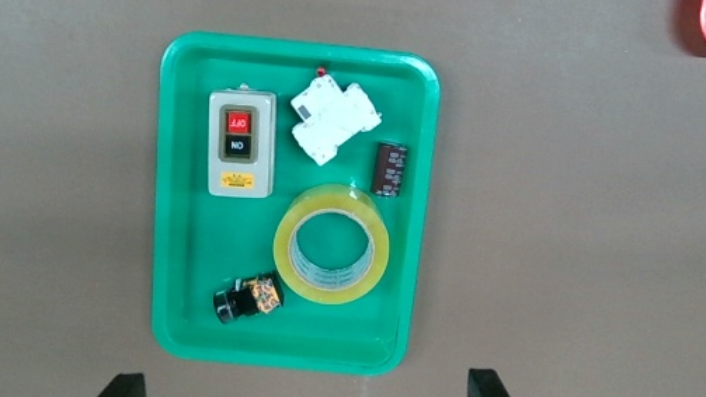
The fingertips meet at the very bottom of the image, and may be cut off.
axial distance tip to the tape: 363 mm
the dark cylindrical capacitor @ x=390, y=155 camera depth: 523 mm
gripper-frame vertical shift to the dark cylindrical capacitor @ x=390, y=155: up: 50 mm
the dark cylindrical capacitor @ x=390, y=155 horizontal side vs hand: right
